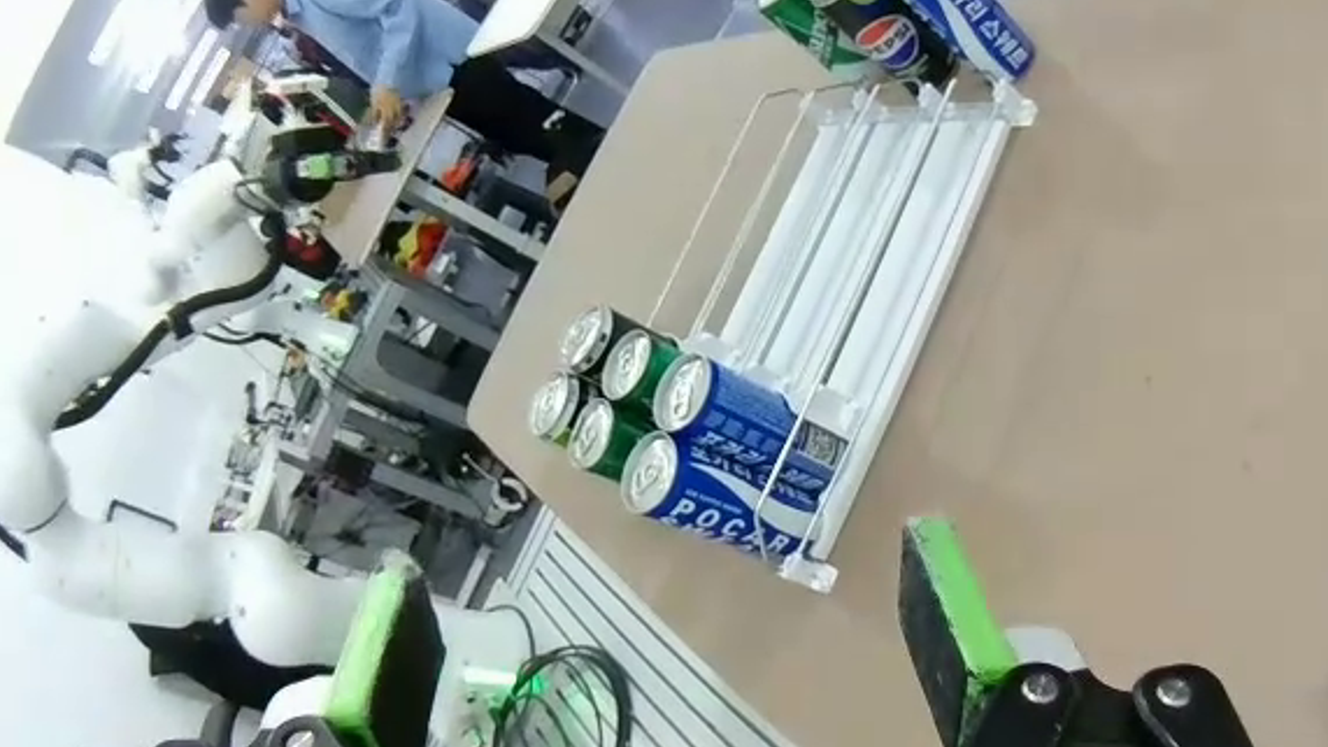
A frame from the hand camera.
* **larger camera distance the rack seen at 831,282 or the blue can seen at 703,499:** rack
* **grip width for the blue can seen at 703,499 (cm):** 4
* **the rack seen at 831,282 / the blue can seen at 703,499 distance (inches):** 9
